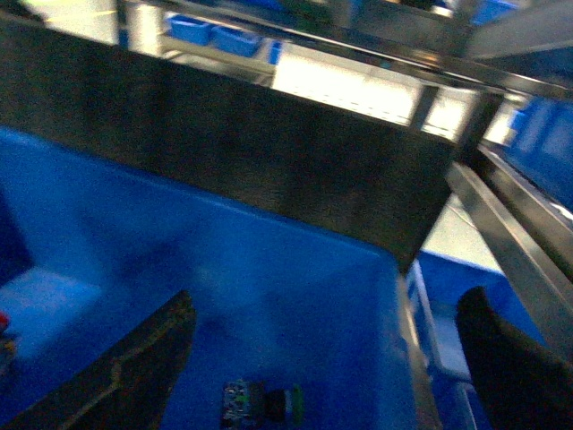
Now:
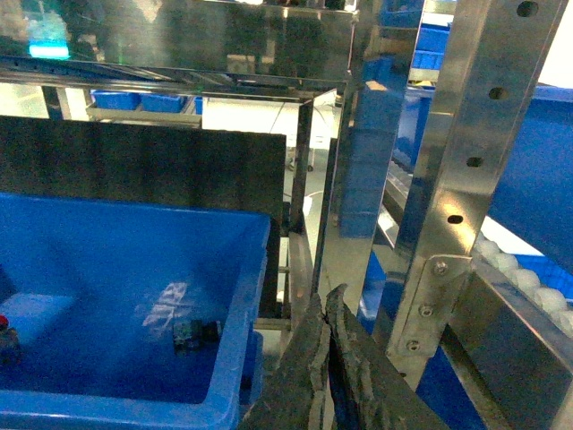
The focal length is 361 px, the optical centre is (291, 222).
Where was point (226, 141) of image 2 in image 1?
[362, 132]
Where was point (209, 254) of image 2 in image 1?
[289, 286]
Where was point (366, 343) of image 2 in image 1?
on the gripper
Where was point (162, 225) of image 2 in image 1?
[234, 232]
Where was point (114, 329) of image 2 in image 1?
hidden
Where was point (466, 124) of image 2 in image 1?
out of view
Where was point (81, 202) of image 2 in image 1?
[130, 174]
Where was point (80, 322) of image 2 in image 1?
[100, 334]
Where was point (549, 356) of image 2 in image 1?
out of view
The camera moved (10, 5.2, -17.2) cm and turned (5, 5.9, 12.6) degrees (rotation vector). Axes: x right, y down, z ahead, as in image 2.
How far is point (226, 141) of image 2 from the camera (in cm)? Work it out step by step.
Same point in image 1: (362, 132)
Lens distortion: small
With the camera's turn undone = (362, 132) rotated by (-5, -5.9, -12.6) degrees = (306, 157)
Parallax in x = 306 − 226 = 80 px
Pixels from centre = 306 − 291 = 15 px
Depth = (focal length × move right − pixels from centre × move ahead) / parallax = (361 × 10 − 15 × (-17.2)) / 80 = (3610 − (-258)) / 80 = 3868 / 80 = 48.4 cm
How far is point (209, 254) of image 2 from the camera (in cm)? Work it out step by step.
Same point in image 1: (289, 286)
Lens distortion: small
With the camera's turn undone = (289, 286) rotated by (-5, -5.9, -12.6) degrees = (269, 322)
Parallax in y = 322 − 254 = 68 px
Pixels from centre = 322 − 222 = 100 px
Depth = (focal length × move down − pixels from centre × move ahead) / parallax = (361 × 5.2 − 100 × (-17.2)) / 68 = (1877.2 − (-1720)) / 68 = 3597.2 / 68 = 52.9 cm
